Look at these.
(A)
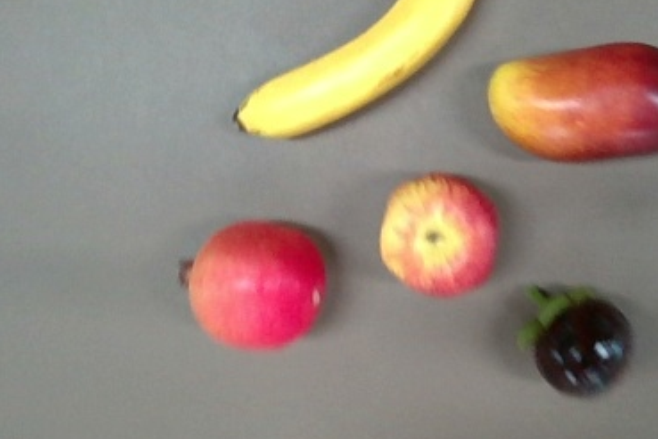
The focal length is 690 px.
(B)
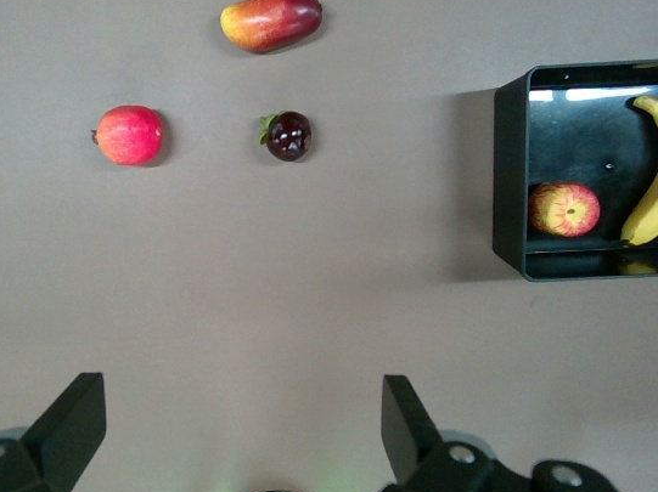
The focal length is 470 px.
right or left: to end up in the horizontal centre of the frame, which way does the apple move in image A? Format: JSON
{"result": "left"}

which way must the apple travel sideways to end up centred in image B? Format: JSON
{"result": "left"}

